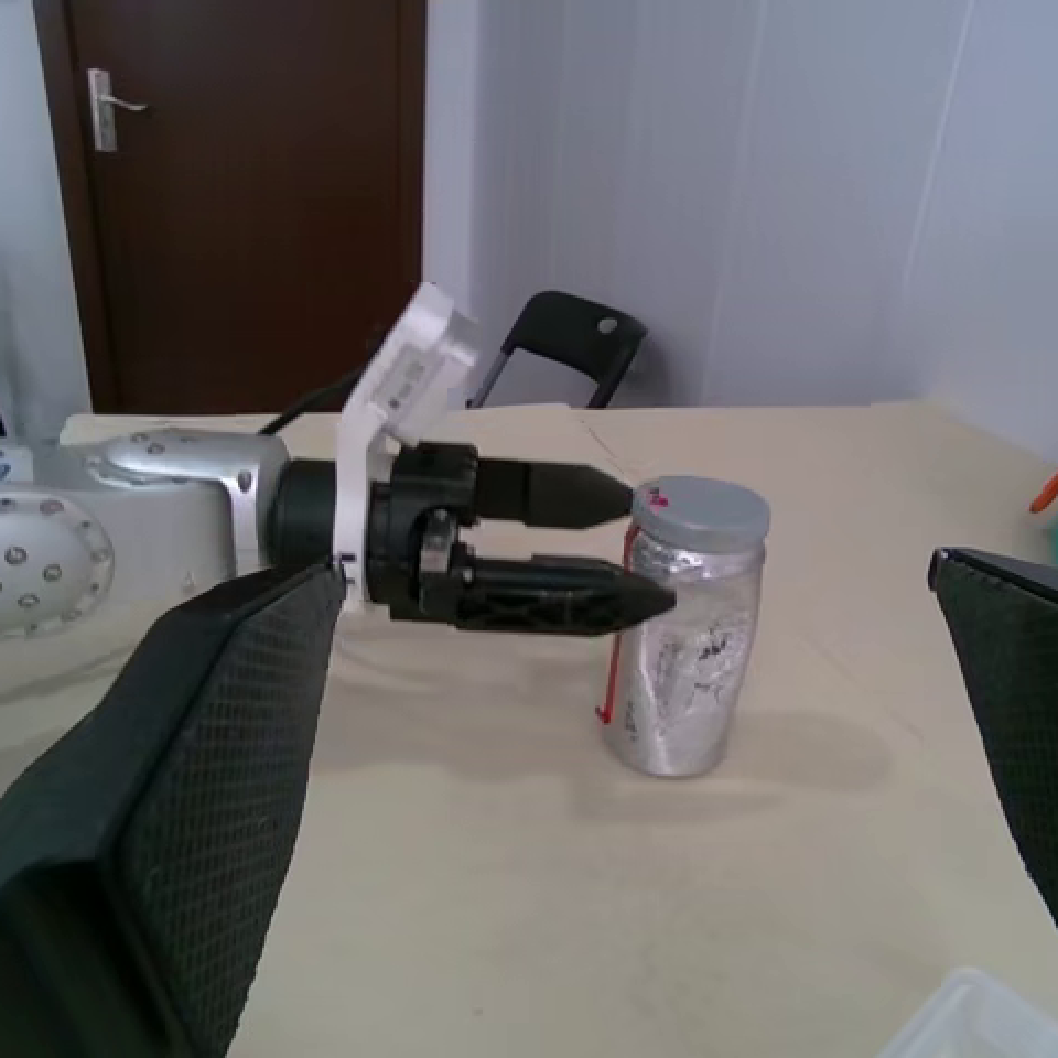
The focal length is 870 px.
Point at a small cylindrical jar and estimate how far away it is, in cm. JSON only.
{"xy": [699, 530], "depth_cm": 29.3}
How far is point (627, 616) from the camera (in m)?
0.283
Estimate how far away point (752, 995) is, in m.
0.250
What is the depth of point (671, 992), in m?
0.248
